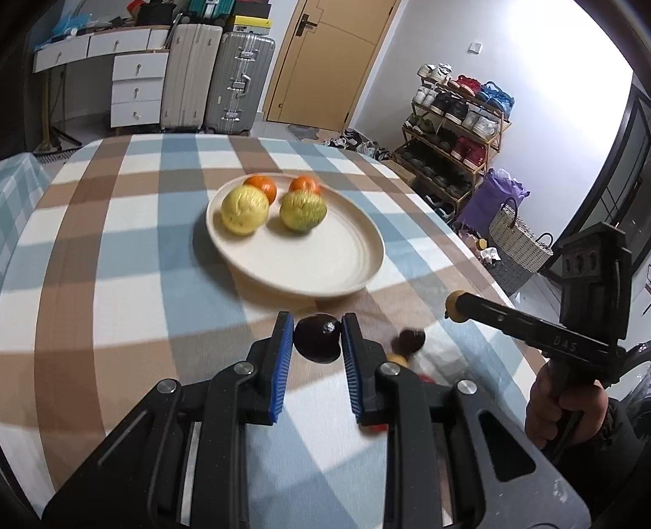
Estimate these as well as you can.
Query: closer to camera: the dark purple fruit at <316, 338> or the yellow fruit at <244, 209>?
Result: The dark purple fruit sits closer.
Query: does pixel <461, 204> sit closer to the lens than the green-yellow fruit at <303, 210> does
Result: no
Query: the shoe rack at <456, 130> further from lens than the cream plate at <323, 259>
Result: yes
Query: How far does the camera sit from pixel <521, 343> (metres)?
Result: It's about 0.302 metres away.
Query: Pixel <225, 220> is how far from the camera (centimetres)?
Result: Close to 22.9 centimetres.
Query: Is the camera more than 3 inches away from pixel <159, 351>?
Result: yes
